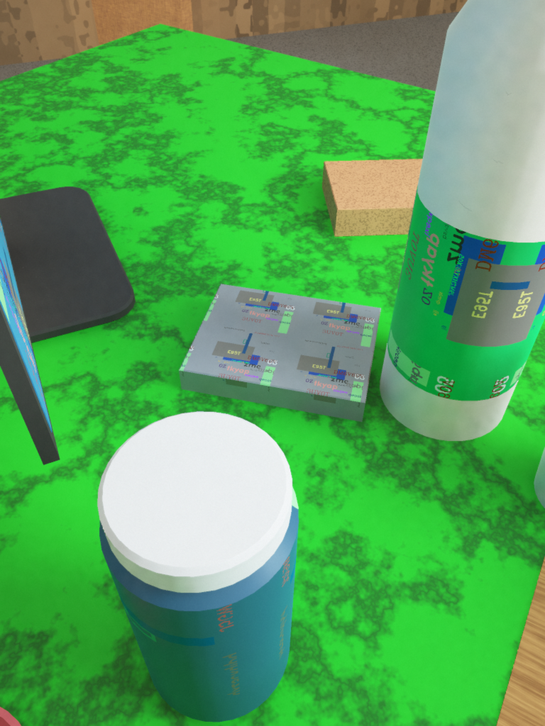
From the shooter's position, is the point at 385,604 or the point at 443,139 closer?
the point at 443,139

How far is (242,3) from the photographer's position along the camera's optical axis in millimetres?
2771

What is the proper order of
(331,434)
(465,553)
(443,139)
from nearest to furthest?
1. (443,139)
2. (465,553)
3. (331,434)

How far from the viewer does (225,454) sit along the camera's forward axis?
212mm

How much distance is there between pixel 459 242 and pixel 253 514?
0.184 metres

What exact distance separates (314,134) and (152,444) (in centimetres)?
60.8

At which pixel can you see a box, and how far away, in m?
(284, 352), 0.431 m

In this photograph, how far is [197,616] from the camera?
7.72 inches

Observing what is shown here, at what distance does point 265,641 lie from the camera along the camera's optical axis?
235 millimetres

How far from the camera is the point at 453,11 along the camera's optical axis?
3.179 metres

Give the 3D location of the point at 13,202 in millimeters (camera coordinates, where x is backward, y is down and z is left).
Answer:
(-595, -158, 254)

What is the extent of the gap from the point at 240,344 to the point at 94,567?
0.178m

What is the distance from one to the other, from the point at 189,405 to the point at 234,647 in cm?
22.0

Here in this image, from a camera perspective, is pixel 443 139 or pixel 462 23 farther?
pixel 443 139

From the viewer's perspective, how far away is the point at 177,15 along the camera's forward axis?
2.335m

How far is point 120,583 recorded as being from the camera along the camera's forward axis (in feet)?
0.657

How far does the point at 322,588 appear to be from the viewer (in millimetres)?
330

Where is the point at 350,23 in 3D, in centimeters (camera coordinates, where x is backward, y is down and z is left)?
(-301.8, -169.3, -39.0)
